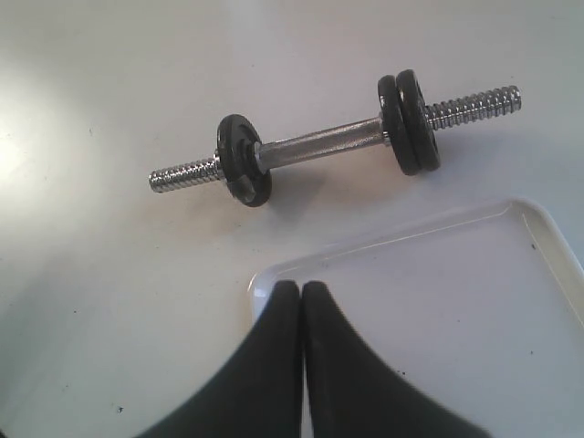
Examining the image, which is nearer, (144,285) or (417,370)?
(417,370)

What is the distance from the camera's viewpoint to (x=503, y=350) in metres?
0.346

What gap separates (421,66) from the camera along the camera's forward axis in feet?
1.729

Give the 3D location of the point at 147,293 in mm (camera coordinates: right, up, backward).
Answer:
(-144, -96, -457)

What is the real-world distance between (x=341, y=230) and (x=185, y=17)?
47.0 cm

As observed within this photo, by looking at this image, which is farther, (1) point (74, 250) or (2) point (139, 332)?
(1) point (74, 250)

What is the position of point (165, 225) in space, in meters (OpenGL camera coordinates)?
(-0.138, -0.030, -0.498)

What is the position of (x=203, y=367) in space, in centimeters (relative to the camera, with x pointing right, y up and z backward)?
(-7.6, -14.9, -40.0)

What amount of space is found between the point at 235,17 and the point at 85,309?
1.500ft

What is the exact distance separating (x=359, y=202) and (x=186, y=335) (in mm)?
209

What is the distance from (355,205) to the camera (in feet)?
1.473

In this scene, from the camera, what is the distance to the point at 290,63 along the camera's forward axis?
589 mm

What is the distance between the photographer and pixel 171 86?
62.9 centimetres

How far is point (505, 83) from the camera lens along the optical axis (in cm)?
48.2

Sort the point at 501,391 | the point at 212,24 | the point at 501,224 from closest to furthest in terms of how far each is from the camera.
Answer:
the point at 501,391 < the point at 501,224 < the point at 212,24

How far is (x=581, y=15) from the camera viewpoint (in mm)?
507

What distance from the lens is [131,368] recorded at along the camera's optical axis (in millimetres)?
417

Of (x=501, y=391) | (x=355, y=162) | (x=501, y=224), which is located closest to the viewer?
(x=501, y=391)

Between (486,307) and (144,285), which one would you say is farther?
(144,285)

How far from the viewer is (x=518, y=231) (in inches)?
15.45

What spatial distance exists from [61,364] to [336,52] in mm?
466

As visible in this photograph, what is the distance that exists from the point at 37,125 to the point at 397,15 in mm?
526

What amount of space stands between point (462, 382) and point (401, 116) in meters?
0.212
